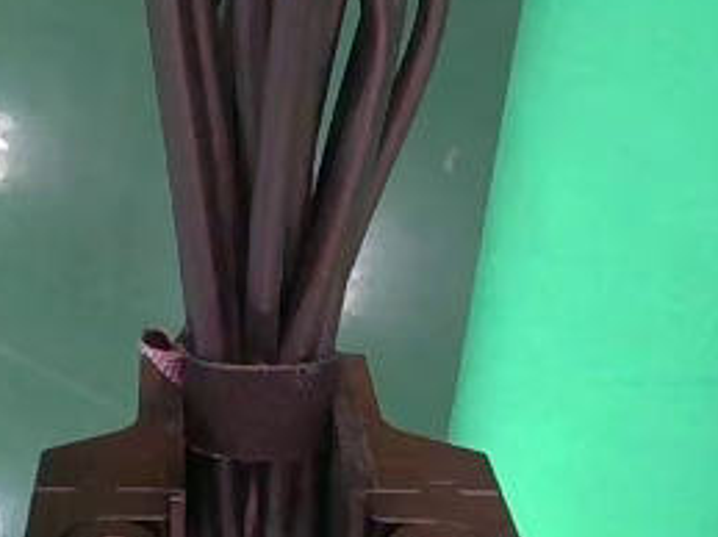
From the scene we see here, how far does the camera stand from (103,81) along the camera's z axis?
1.854 ft

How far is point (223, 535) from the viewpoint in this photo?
150mm

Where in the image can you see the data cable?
(273, 53)

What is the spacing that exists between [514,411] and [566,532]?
0.164ft

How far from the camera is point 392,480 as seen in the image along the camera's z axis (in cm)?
13.5

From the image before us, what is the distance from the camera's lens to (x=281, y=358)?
15.0 cm

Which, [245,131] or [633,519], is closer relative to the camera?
[245,131]

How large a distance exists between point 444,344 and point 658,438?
9.0cm

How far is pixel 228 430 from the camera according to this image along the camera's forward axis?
147mm

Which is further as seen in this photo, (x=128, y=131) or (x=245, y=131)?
(x=128, y=131)

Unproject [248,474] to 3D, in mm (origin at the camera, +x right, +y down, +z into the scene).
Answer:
(-14, 26, 149)

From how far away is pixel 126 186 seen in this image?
1.867 feet

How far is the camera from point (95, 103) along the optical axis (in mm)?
572

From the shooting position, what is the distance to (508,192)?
457mm

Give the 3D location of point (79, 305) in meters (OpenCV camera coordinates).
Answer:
(-0.144, 0.019, 0.604)

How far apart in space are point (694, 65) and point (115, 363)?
31.4cm

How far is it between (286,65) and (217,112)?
0.010m
